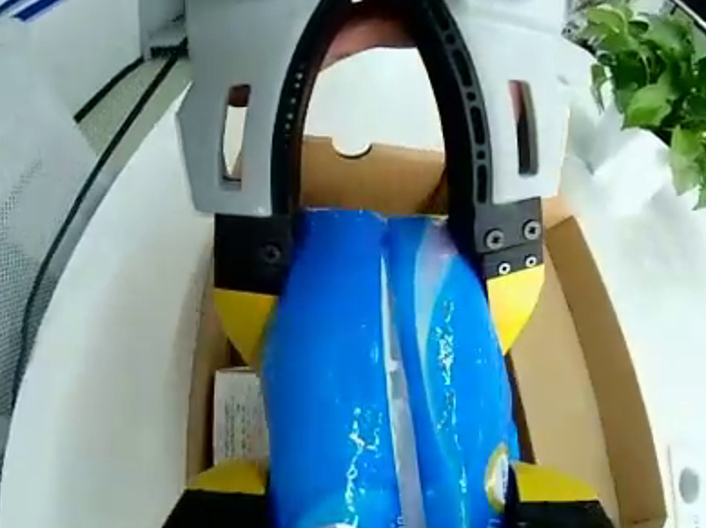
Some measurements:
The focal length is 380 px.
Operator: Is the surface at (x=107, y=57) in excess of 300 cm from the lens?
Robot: No.
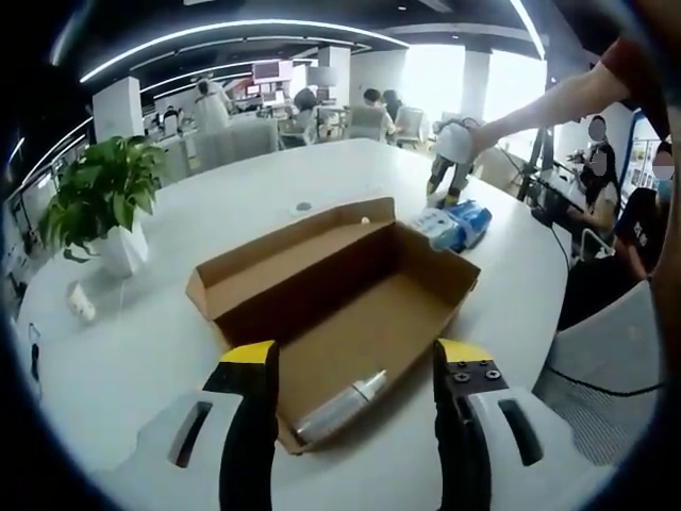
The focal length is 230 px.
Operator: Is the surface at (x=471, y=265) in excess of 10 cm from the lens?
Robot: Yes.
